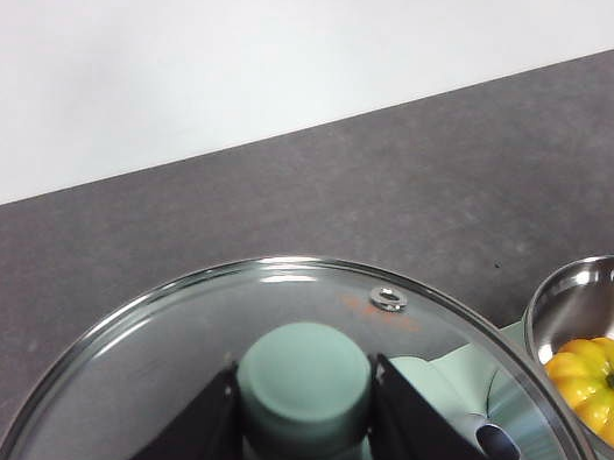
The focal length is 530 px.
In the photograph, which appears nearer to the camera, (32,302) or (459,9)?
(32,302)

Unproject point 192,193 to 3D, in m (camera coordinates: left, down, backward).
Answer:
(0.129, -0.041, -0.599)

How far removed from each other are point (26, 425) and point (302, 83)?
557 millimetres

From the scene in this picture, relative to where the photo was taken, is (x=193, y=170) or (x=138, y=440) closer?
(x=138, y=440)

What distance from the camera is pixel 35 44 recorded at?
1.619 ft

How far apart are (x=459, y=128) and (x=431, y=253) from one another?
22.7 cm

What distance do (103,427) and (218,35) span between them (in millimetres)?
490

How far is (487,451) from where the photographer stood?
0.468ft

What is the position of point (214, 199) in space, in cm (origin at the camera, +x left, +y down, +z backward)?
(10.3, -3.4, -59.4)

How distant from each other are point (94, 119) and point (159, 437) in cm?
54.0

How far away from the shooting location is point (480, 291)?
509 millimetres

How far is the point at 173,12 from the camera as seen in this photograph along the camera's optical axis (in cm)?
52.8

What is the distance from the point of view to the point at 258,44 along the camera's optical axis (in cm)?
58.7

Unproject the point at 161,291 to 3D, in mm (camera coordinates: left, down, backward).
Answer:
(48, 21, -175)

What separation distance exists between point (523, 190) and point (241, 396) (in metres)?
0.58

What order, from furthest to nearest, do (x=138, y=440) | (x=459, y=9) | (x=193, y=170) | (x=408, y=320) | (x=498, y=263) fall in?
(x=459, y=9)
(x=193, y=170)
(x=498, y=263)
(x=408, y=320)
(x=138, y=440)

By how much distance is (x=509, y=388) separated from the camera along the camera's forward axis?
15.3cm

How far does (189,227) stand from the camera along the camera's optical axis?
0.56 meters

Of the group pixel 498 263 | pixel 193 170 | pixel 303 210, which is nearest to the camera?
pixel 498 263

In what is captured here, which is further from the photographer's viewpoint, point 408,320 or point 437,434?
point 408,320

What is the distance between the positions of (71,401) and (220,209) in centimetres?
44.0

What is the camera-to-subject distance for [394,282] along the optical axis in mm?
178

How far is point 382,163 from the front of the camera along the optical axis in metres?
0.64
